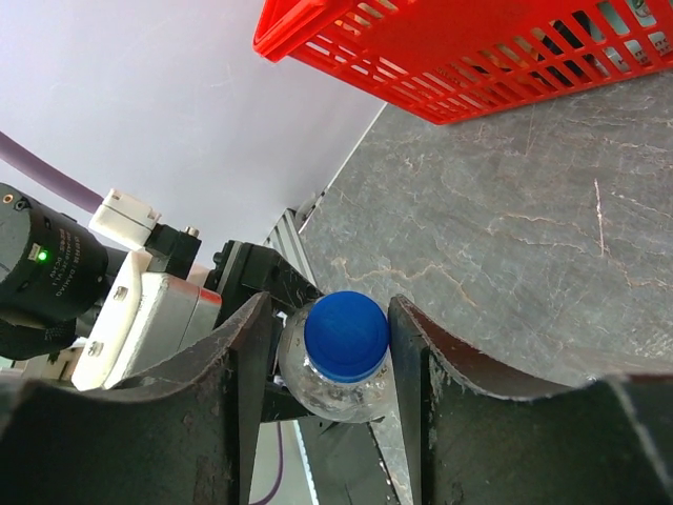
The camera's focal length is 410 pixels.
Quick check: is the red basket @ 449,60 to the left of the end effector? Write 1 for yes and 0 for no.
0
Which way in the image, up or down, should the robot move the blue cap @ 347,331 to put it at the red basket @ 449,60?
Up.
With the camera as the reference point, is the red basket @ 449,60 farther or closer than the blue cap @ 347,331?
Farther.
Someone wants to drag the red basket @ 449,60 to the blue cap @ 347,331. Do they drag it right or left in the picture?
Left.
